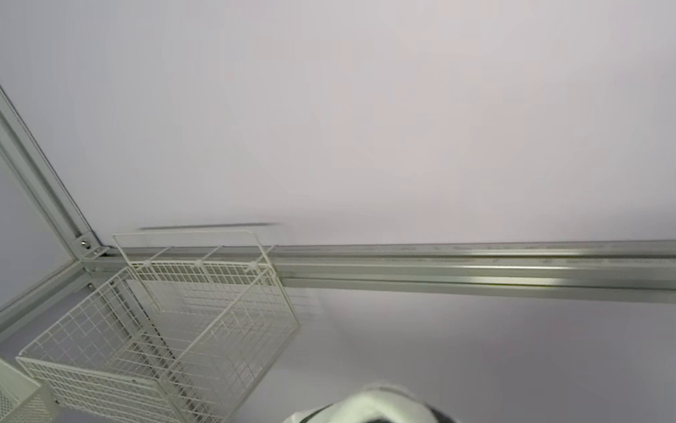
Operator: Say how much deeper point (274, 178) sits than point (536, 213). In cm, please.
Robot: roughly 13.4 centimeters
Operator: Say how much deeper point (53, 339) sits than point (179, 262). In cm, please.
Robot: roughly 10.5 centimeters
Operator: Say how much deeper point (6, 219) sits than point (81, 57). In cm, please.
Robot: roughly 14.4 centimeters
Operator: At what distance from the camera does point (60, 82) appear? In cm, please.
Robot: roughly 57.3 centimeters
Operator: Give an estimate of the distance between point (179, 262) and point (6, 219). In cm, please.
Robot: roughly 25.7 centimeters
